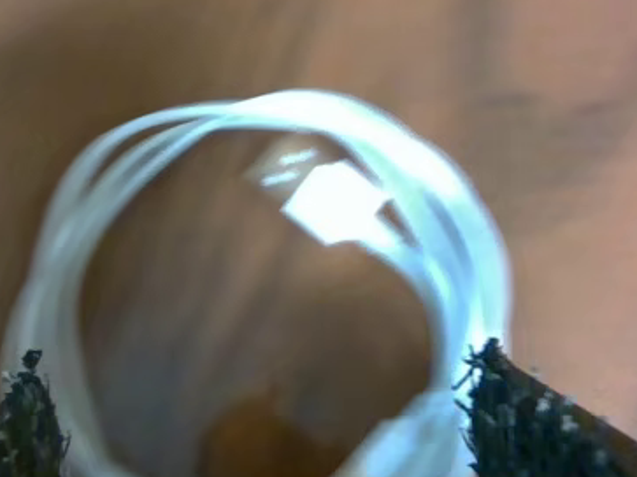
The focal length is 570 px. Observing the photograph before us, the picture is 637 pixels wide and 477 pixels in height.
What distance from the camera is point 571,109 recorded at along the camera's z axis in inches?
5.13

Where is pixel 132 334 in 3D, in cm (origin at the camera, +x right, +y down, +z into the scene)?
(-4.2, 2.2, 12.6)

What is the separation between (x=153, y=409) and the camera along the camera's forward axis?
121 millimetres

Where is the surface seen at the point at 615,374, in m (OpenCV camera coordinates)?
(0.056, 0.026, 0.116)

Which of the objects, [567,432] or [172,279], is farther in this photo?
[172,279]

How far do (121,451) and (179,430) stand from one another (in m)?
0.014

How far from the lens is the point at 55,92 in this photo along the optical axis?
14.4 centimetres

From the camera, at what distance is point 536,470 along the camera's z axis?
7.6 cm

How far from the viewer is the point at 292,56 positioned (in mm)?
140

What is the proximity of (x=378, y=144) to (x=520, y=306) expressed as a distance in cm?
4.6

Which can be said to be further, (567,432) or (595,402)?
(595,402)

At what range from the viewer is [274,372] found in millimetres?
121

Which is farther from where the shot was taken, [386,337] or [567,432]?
[386,337]

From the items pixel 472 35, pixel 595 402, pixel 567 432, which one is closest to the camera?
pixel 567 432

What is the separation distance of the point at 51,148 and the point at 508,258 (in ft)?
0.370

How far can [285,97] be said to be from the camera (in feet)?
0.451

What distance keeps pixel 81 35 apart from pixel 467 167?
107 millimetres

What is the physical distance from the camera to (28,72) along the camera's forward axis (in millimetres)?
147

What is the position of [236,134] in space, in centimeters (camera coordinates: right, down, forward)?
(-2.0, -2.5, 13.7)

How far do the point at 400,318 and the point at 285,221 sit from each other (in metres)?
0.033

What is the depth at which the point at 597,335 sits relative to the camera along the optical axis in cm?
11.8

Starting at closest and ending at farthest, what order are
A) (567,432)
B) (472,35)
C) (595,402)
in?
(567,432) → (595,402) → (472,35)

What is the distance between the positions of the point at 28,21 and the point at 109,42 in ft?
0.092
